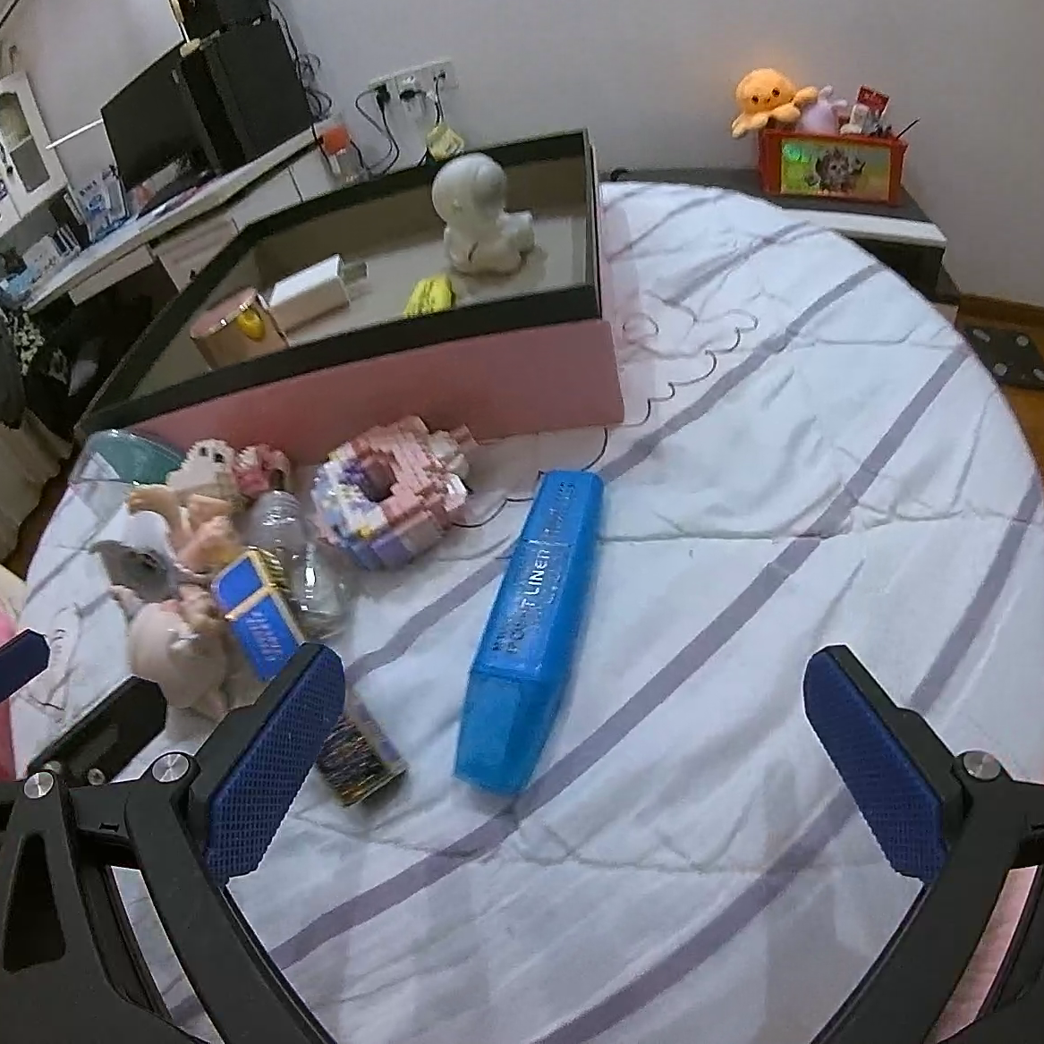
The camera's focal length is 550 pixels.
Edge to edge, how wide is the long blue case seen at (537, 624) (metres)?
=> 0.026m
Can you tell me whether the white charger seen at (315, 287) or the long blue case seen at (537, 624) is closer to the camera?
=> the long blue case
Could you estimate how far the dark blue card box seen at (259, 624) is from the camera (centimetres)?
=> 13.8cm
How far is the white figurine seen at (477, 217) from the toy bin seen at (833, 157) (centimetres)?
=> 105.0cm
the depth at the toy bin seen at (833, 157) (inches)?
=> 36.0in
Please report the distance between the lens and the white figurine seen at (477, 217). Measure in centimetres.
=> 27.0cm
